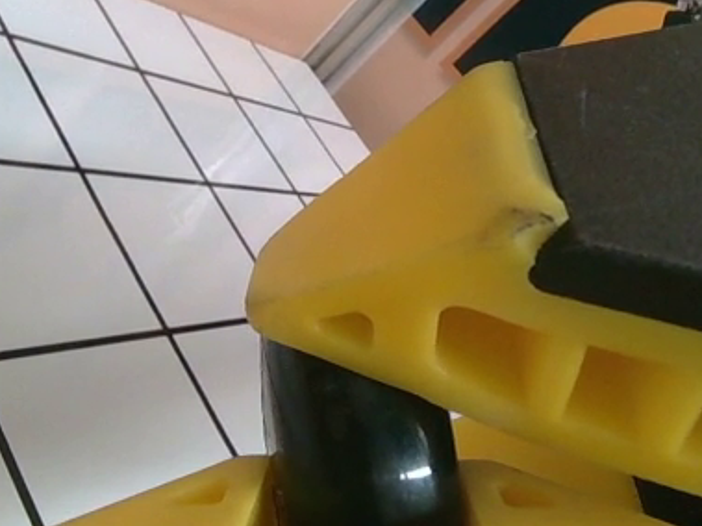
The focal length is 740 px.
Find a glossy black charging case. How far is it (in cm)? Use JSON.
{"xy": [362, 510], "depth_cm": 7.2}
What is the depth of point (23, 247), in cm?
31.3
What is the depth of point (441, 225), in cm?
6.7
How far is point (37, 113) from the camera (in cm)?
38.2
